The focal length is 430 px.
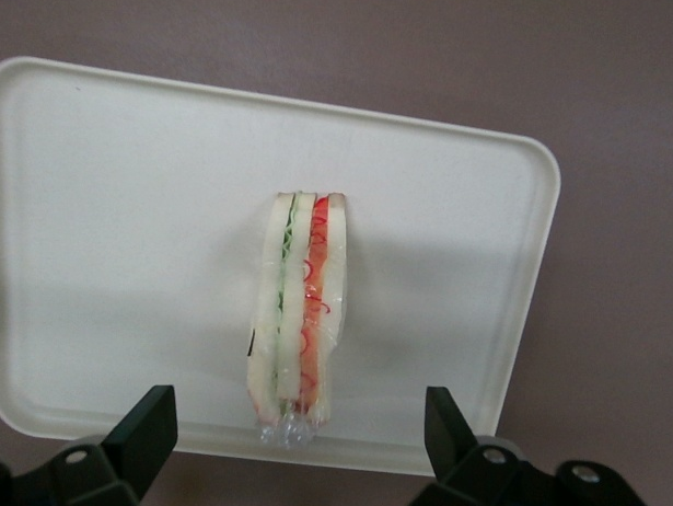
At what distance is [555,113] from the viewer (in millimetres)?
284

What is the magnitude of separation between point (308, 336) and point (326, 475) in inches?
7.06

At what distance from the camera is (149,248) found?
0.965 feet

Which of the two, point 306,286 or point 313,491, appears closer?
point 306,286

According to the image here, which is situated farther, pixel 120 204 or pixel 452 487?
pixel 120 204

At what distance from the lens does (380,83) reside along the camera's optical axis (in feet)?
0.904

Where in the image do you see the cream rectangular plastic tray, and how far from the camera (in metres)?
(114,207), 0.287 metres

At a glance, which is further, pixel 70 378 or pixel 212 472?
pixel 212 472

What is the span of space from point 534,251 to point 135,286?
285mm

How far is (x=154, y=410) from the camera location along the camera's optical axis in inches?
5.13

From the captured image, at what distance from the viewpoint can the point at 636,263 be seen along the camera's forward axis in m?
0.310

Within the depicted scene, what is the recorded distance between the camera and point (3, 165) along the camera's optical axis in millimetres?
276

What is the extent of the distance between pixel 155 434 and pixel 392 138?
22.2cm

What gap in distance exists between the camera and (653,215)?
0.991 ft

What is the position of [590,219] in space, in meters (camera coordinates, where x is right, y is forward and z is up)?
(0.181, 0.301, 0.024)

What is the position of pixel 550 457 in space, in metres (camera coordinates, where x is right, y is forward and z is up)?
(0.176, 0.344, -0.167)

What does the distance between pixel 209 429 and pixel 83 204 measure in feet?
0.623

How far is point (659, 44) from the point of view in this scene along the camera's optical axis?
0.908 feet
